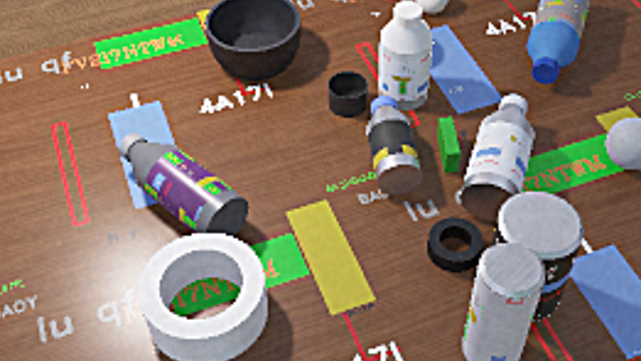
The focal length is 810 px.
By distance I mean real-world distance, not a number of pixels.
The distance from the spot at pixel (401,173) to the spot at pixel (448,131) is 3.2 in.
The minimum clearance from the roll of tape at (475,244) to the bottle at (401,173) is 2.2 in.
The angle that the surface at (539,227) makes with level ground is 0°.
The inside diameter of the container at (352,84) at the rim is 1.7 in.
